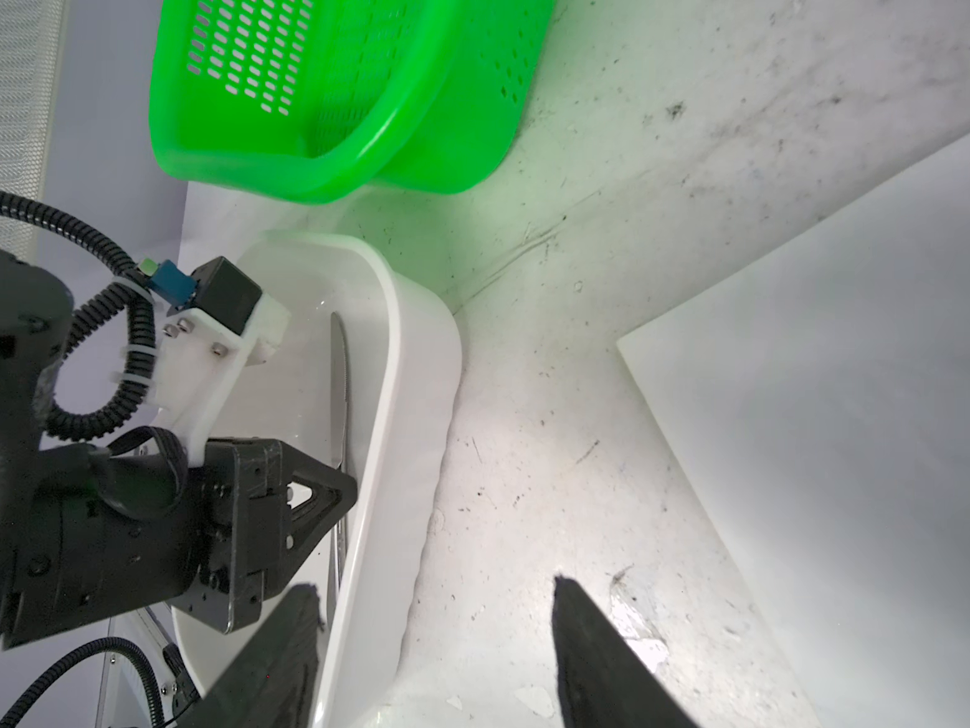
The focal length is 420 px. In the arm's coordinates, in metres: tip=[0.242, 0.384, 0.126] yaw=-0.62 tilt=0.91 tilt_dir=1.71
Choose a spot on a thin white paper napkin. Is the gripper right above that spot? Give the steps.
Thin white paper napkin: at (841, 388)
Going straight down, the gripper lands at: (593, 522)
Error right in the picture ≈ 0.078 m
Error up in the picture ≈ 0.047 m
Picture right, in the arm's axes = (cos(yaw), sin(yaw)) = (cos(-0.62), sin(-0.62)) = (0.814, -0.581)
Picture up, in the arm's axes = (-sin(yaw), cos(yaw)) = (0.581, 0.814)
Move = error right × picture right + error up × picture up = 0.078 × (0.814, -0.581) + 0.047 × (0.581, 0.814) = (0.091, -0.007) m
New position = tip + move = (0.242, 0.384) + (0.091, -0.007) = (0.333, 0.377) m
Distance to move = √(0.091² + (-0.007)²) = 0.091 m
Lined up (within 0.02 m)? 0.091 ≥ 0.02, so no
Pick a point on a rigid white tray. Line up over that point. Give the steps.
Rigid white tray: at (407, 362)
Going straight down, the gripper lands at: (593, 522)
Error right in the picture ≈ -0.048 m
Error up in the picture ≈ 0.060 m
Picture right, in the arm's axes = (cos(yaw), sin(yaw)) = (cos(-0.62), sin(-0.62)) = (0.814, -0.581)
Picture up, in the arm's axes = (-sin(yaw), cos(yaw)) = (0.581, 0.814)
Move = error right × picture right + error up × picture up = -0.048 × (0.814, -0.581) + 0.060 × (0.581, 0.814) = (-0.004, 0.077) m
New position = tip + move = (0.242, 0.384) + (-0.004, 0.077) = (0.238, 0.461) m
Distance to move = √((-0.004)² + 0.077²) = 0.077 m
Lined up to begin with (within 0.02 m)? 0.077 ≥ 0.02, so no
